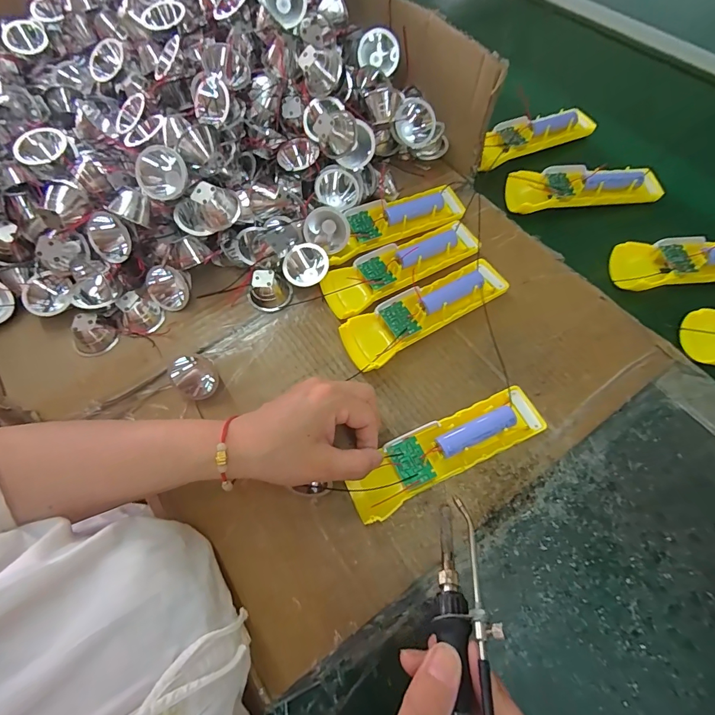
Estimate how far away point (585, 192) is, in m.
0.423
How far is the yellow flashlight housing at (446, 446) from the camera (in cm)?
30.5
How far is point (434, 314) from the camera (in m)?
0.352
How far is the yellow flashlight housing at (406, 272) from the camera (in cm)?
38.4
